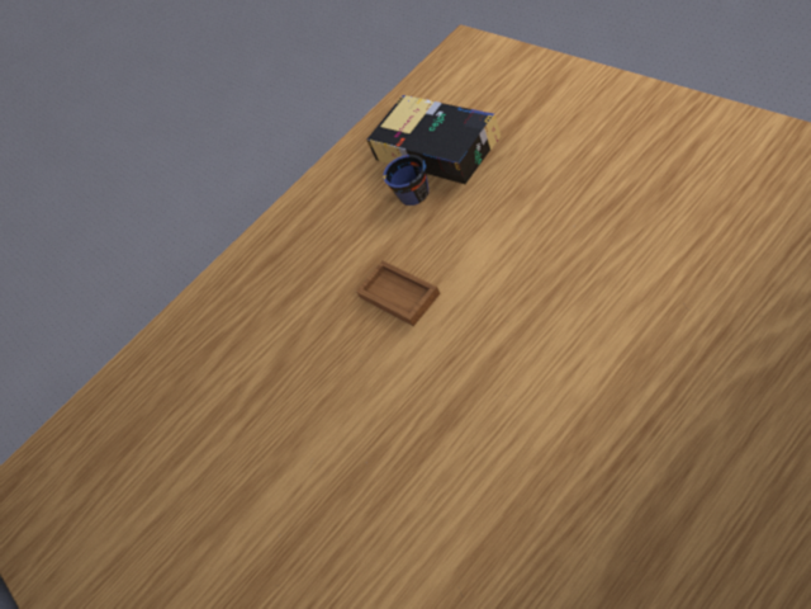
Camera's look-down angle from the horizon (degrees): 50
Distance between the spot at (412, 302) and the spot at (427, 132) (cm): 23.5
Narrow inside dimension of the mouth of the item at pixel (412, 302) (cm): 3.7
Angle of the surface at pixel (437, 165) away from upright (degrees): 0
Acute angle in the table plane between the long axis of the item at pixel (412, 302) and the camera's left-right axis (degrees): 40
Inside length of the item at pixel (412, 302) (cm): 7.2
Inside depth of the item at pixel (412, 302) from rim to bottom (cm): 0.8
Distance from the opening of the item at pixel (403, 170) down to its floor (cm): 3.9
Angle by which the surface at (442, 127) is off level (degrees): 0
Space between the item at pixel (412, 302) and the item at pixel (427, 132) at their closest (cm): 14.1
